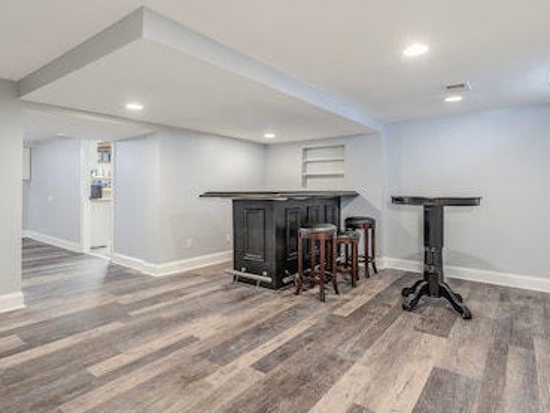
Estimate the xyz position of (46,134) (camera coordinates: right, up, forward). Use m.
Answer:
(-3.83, 1.20, 5.35)

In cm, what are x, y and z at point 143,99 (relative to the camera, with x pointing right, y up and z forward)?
(-130, 106, 322)

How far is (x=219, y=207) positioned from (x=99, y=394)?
3786 millimetres

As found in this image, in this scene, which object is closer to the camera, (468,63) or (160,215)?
(468,63)

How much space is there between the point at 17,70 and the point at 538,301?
5625 millimetres

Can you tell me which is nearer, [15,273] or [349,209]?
[15,273]

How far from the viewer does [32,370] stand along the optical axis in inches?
86.4

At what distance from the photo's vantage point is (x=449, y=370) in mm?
2535

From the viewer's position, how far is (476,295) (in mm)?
4251

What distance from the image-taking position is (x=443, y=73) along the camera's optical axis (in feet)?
10.4

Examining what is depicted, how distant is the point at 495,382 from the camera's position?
2419 mm

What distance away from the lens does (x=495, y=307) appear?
12.7ft

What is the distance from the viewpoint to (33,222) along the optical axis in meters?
6.99

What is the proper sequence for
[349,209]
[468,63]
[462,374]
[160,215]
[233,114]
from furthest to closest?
[349,209]
[160,215]
[233,114]
[468,63]
[462,374]

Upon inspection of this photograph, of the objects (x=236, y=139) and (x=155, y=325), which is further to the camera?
(x=236, y=139)

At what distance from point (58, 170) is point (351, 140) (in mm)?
5423

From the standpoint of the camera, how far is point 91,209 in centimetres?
610

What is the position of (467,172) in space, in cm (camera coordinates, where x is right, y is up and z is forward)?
(244, 48, 486)

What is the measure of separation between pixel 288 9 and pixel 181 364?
2347 mm

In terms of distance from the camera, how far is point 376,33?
7.62ft

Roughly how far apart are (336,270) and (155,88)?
8.94 feet

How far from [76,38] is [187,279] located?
10.3ft

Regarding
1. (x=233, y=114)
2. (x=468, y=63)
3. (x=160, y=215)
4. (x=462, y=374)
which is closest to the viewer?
(x=462, y=374)
